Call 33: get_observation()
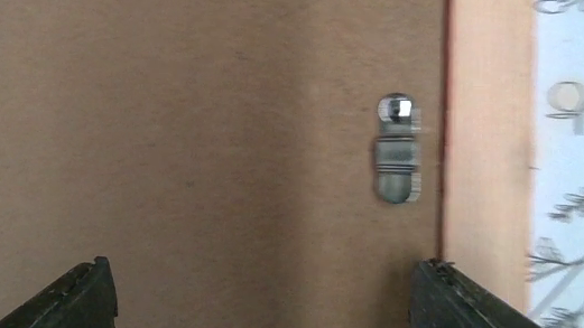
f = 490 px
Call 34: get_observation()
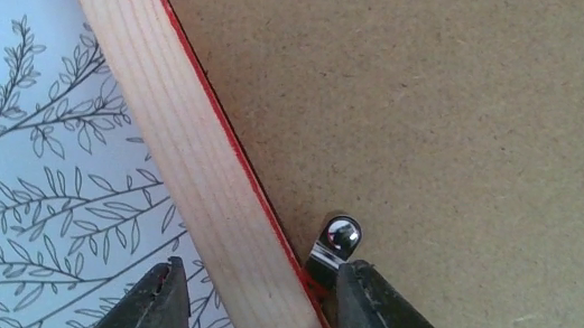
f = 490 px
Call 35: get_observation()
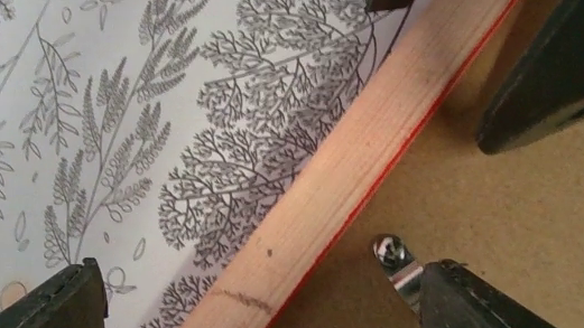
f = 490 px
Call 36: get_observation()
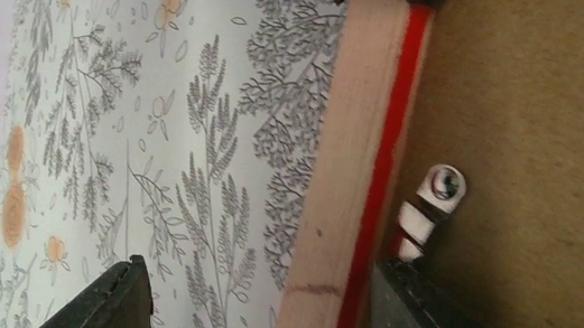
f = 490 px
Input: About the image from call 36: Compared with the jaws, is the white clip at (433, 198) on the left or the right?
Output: Right
